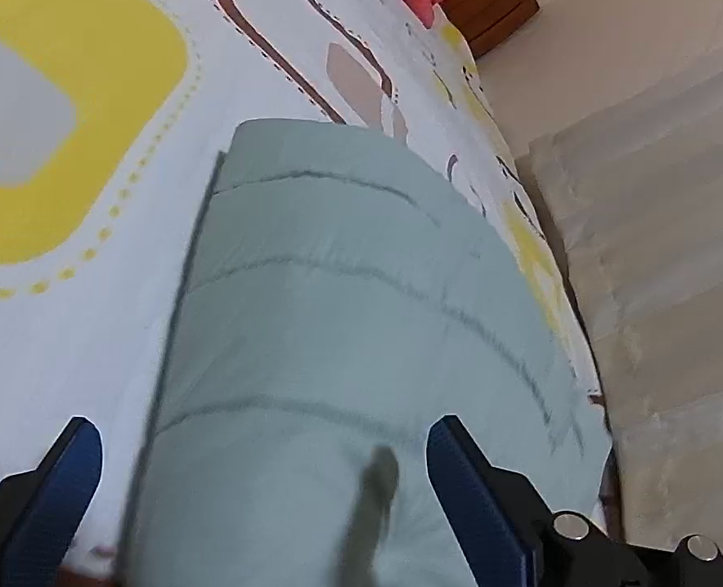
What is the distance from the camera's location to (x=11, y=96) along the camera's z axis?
14.1 cm

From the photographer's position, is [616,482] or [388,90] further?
[616,482]

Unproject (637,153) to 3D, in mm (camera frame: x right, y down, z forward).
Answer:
(634, -307, 987)

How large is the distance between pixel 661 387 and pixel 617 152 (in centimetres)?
54.8

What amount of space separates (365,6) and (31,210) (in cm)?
71.8

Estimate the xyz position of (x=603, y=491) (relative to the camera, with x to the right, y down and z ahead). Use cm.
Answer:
(39.4, 30.2, 68.6)

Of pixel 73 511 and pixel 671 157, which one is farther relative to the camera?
pixel 671 157

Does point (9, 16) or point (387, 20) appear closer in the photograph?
point (9, 16)

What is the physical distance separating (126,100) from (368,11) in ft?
2.033

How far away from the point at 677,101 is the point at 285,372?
47.72 inches

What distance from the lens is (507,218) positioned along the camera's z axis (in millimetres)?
799

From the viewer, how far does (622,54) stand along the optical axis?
48.60 inches

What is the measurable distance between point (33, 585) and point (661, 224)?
1.083m

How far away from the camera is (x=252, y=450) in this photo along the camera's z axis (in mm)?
123

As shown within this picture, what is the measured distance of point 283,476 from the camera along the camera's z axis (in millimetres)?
121

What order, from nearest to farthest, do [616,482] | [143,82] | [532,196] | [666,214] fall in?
[143,82]
[616,482]
[666,214]
[532,196]

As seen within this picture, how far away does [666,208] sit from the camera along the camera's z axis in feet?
2.936

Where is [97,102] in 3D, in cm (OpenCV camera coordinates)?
(-10.7, -8.1, 17.9)

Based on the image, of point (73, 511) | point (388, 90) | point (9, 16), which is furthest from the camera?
point (388, 90)

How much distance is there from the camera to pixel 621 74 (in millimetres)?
1202

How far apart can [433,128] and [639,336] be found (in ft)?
1.760

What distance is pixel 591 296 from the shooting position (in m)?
0.918

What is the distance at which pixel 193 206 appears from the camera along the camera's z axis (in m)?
0.205
